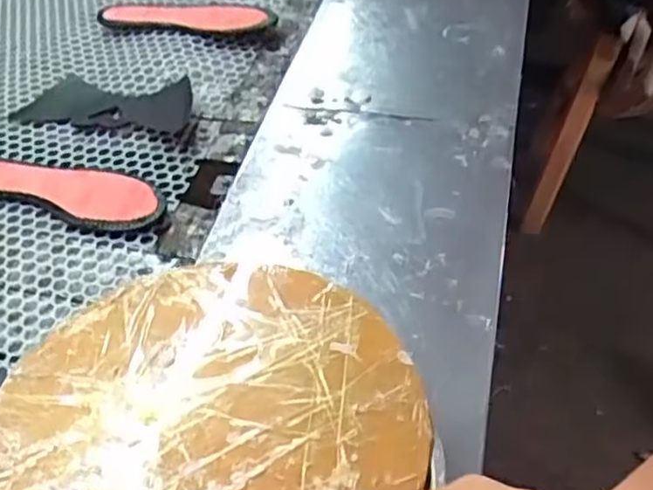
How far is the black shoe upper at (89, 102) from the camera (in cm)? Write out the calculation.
Opposite edges: (8, 114), (190, 116)
Physical size ≈ 20.3 cm
Size in pixels = √((190 - 8)² + (116 - 114)²) = 182 px
Focal length ≈ 680 px
Depth = focal length · physical size / size in pixels = 680 · 20.3 / 182 = 75.8 cm
